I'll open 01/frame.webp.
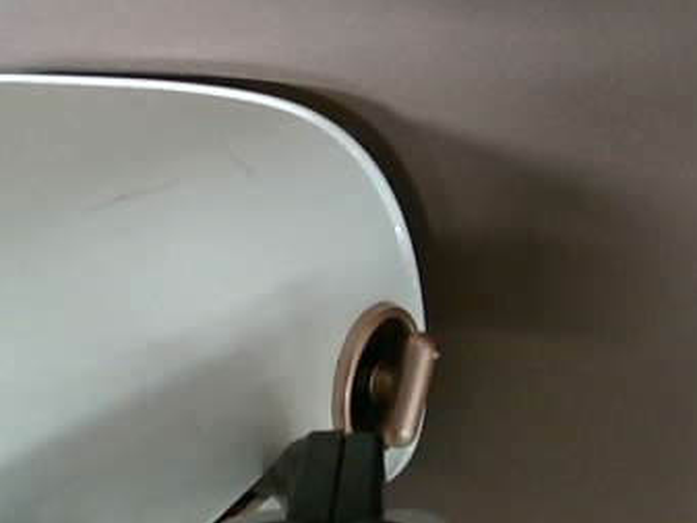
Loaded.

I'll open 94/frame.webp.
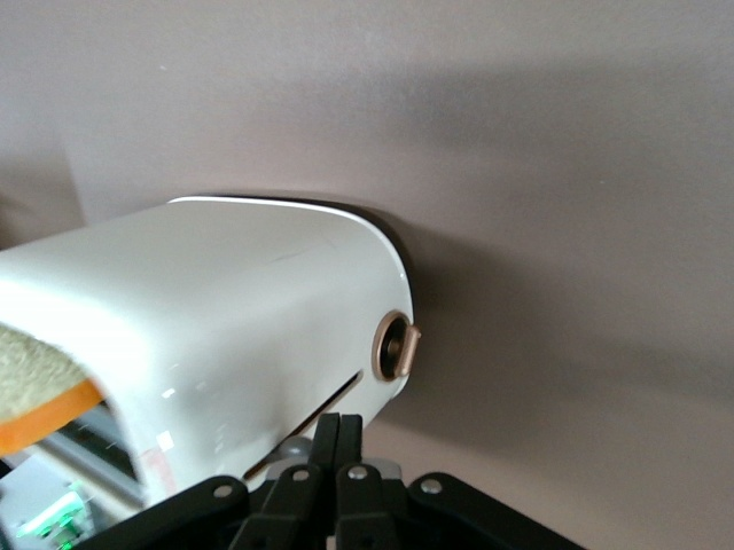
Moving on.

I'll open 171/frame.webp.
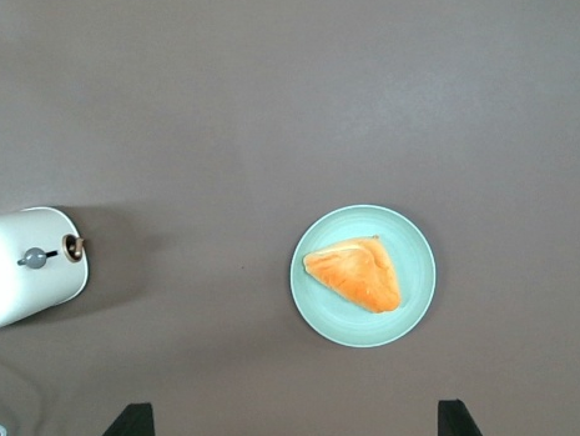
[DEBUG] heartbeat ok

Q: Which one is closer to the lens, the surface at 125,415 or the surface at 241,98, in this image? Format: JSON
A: {"estimate": "surface at 125,415"}
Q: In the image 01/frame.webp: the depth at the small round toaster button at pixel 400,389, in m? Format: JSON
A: {"estimate_m": 0.21}
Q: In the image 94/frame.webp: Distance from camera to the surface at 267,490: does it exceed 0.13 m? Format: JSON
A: {"estimate": false}
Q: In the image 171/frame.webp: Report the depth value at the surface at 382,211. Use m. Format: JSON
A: {"estimate_m": 0.65}
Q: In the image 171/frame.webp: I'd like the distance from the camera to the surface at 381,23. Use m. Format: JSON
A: {"estimate_m": 0.64}
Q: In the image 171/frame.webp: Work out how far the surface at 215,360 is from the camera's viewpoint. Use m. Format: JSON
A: {"estimate_m": 0.71}
